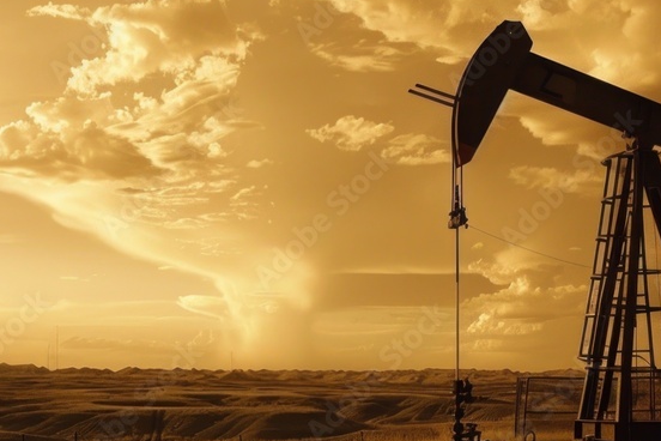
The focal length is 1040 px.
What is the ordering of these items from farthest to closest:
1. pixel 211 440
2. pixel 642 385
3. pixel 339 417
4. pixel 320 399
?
pixel 320 399 > pixel 339 417 > pixel 211 440 > pixel 642 385

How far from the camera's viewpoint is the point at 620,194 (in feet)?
57.9

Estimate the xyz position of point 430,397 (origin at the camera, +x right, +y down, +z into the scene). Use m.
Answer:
(5.72, 10.10, 59.45)

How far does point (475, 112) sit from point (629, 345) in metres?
4.70

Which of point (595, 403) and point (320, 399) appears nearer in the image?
point (595, 403)

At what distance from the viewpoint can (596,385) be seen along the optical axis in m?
17.6

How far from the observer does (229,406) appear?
54.7 m

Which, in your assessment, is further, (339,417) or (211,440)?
(339,417)

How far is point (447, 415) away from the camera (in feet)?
153

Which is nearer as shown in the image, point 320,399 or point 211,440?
point 211,440

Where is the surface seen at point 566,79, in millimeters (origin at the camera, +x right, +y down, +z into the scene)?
(3864, -2305, 16796)

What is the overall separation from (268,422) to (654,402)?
2631 centimetres

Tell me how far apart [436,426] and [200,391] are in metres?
42.6

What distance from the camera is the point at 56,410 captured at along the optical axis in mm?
46871

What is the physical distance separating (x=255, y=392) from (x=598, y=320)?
204 feet

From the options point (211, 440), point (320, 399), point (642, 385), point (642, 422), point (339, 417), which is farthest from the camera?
point (320, 399)

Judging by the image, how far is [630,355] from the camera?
1677 cm

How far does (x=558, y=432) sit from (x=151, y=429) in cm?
1993

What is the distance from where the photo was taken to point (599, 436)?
17.1m

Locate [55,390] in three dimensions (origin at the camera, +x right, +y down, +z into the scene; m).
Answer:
(-19.98, 12.40, 78.91)

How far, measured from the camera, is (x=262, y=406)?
172 ft

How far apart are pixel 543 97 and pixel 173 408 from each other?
38.5 m

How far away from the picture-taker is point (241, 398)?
64129mm
